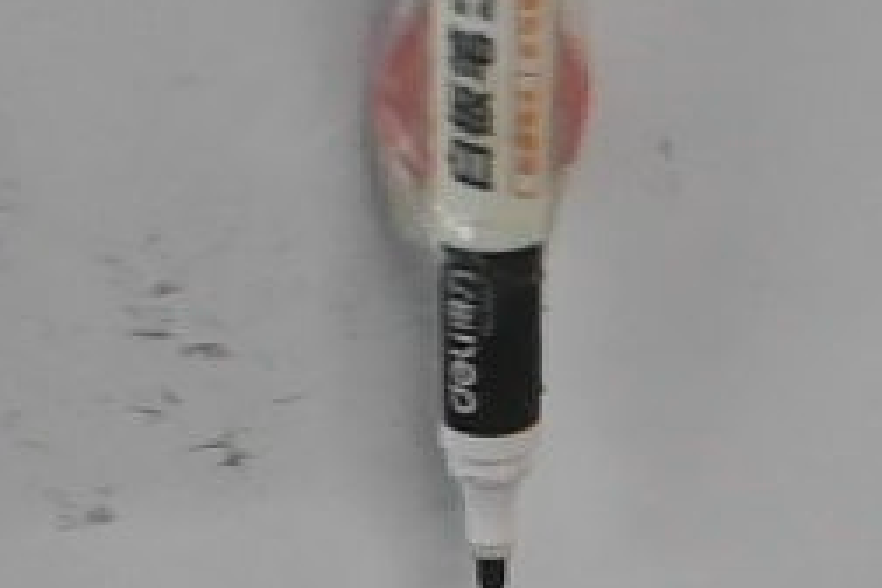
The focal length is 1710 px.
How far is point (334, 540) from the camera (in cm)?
27.7
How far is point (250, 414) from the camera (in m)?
0.266
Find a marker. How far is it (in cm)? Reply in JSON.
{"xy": [481, 75], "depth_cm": 22.2}
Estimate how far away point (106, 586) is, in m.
0.275
